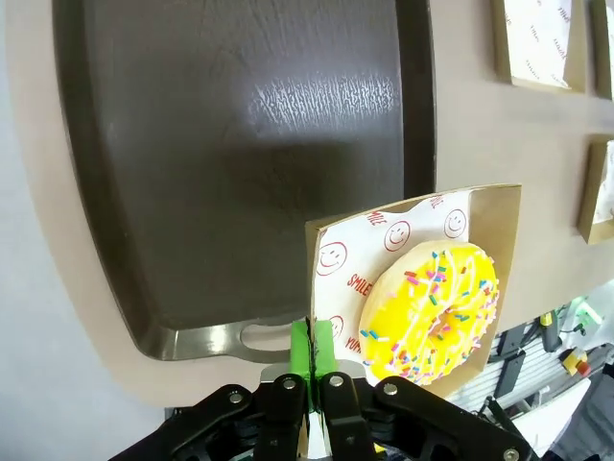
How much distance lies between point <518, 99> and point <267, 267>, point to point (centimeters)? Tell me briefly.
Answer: Close to 30.3 cm.
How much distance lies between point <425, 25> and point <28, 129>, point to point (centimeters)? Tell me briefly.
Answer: Close to 34.1 cm.
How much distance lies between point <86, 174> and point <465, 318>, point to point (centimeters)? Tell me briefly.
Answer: Close to 28.5 cm.
